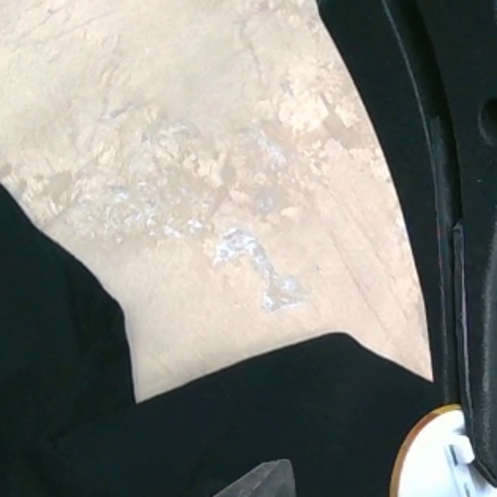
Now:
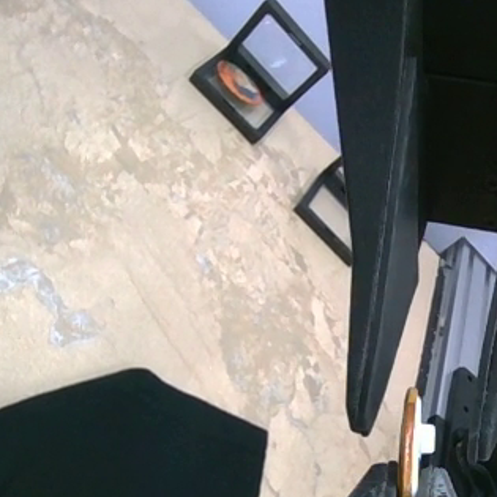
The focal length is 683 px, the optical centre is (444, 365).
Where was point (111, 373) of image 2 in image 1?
[314, 336]
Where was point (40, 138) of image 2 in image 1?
[257, 111]
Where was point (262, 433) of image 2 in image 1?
hidden
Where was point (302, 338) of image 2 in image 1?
out of view
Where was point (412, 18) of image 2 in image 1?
moved
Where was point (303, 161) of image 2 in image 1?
out of view
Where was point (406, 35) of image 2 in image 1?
moved
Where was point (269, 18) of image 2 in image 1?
out of view
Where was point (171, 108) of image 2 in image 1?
hidden
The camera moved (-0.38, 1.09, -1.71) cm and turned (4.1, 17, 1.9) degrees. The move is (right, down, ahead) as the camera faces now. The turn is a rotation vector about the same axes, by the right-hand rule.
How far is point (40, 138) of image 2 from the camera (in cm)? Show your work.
Match in image 1: (257, 111)
Lens distortion: too large to triangulate
Depth by eye ≈ 40.6 cm
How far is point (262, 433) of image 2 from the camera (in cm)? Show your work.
Match in image 1: hidden, so can't triangulate
Depth by eye ≈ 43.9 cm
